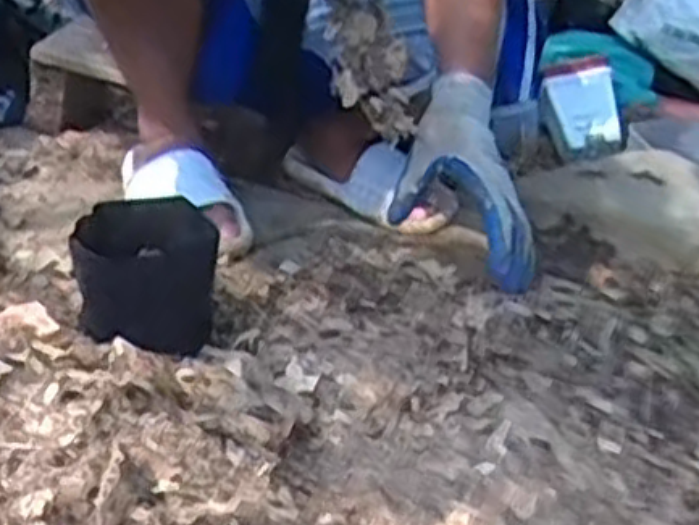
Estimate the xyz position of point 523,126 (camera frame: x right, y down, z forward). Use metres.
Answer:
(0.269, -0.209, 1.587)

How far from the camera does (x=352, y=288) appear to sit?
120.2cm

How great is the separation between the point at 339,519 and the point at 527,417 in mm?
213

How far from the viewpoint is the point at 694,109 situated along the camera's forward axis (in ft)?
5.679

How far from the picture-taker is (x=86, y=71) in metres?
1.500

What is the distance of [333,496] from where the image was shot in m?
0.823

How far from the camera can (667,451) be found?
1006mm

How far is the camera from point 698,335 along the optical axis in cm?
119.4

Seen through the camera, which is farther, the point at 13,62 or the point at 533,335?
the point at 13,62

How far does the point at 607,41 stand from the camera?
5.502 feet

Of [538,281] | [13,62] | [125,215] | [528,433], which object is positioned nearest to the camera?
[528,433]

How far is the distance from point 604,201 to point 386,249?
0.293 metres

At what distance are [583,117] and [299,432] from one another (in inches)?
33.54

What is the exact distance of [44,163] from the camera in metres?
1.465

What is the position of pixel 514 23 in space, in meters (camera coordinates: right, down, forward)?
(0.177, -0.257, 1.107)

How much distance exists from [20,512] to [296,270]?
65.4cm

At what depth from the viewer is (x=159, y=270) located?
3.279 ft

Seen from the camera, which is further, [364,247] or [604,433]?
[364,247]

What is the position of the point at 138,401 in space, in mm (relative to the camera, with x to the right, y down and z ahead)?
(-145, 95, 714)

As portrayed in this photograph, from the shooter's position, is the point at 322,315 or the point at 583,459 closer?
the point at 583,459

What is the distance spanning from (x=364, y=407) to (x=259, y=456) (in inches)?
7.28

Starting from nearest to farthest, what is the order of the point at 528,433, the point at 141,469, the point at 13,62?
the point at 141,469
the point at 528,433
the point at 13,62

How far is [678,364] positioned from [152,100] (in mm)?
702
